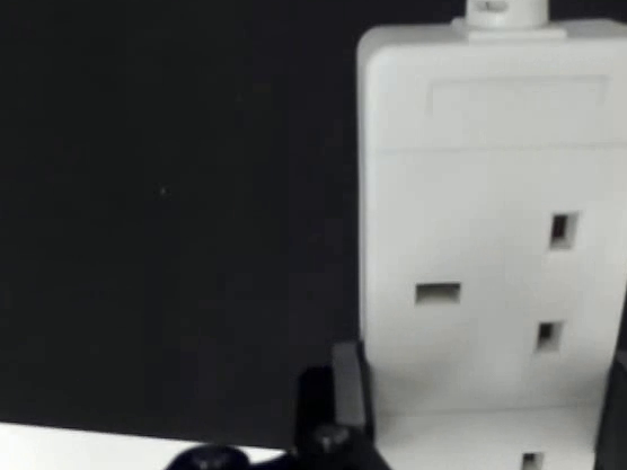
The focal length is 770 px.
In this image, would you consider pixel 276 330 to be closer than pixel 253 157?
No

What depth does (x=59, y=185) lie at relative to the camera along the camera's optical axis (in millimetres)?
277

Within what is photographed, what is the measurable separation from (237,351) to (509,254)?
0.176 m

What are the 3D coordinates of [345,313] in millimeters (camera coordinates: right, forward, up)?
(12, 294, -31)

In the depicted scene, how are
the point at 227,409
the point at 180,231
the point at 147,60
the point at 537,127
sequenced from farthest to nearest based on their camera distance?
the point at 227,409 → the point at 180,231 → the point at 147,60 → the point at 537,127

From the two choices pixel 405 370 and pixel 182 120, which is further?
pixel 182 120

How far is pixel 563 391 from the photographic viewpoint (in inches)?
6.05

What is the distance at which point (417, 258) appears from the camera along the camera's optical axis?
14.2cm

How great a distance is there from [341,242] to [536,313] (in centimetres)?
14.2

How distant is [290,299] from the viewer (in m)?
0.293

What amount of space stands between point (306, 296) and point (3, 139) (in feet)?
0.392

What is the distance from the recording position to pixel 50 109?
26.8cm

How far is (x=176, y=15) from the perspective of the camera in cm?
25.8

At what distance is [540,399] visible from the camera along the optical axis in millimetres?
154

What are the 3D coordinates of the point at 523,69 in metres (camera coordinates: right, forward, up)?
(0.035, 0.129, 0.027)

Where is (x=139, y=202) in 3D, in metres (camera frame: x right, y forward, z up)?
(-0.062, 0.279, 0.011)

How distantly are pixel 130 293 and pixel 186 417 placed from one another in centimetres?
5.8

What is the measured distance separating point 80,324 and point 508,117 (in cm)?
21.1

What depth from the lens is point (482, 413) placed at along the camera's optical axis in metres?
0.155

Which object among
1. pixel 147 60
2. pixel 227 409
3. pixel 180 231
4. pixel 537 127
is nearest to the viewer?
pixel 537 127

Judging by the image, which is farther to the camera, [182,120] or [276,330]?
[276,330]

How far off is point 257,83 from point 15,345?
0.138 m

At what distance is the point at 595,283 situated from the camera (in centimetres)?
14.5
